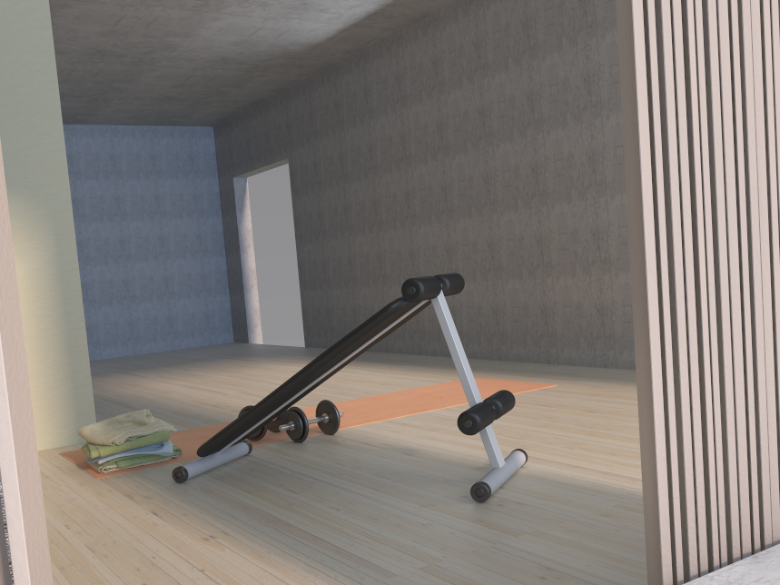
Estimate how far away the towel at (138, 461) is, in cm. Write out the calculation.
Edge pixels: (94, 469), (181, 451)
Actual size ~ 41.5 cm
Size in pixels = sqrt((181 - 94)**2 + (469 - 451)**2) = 89 px
Focal length ~ 810 px
Distance from the camera = focal length * actual size / size in pixels = 810 * 41.5 / 89 = 377.7 cm
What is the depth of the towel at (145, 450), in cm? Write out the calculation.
Edge pixels: (90, 462), (171, 442)
Actual size ~ 38.8 cm
Size in pixels = sqrt((171 - 90)**2 + (462 - 442)**2) = 83 px
Distance from the camera = focal length * actual size / size in pixels = 810 * 38.8 / 83 = 378.7 cm
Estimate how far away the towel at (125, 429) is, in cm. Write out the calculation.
Edge pixels: (78, 431), (174, 427)
Actual size ~ 44.7 cm
Size in pixels = sqrt((174 - 78)**2 + (431 - 427)**2) = 96 px
Distance from the camera = focal length * actual size / size in pixels = 810 * 44.7 / 96 = 377.2 cm
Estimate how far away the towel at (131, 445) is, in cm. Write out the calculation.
Edge pixels: (81, 450), (169, 436)
Actual size ~ 40.9 cm
Size in pixels = sqrt((169 - 81)**2 + (450 - 436)**2) = 89 px
Distance from the camera = focal length * actual size / size in pixels = 810 * 40.9 / 89 = 372.2 cm
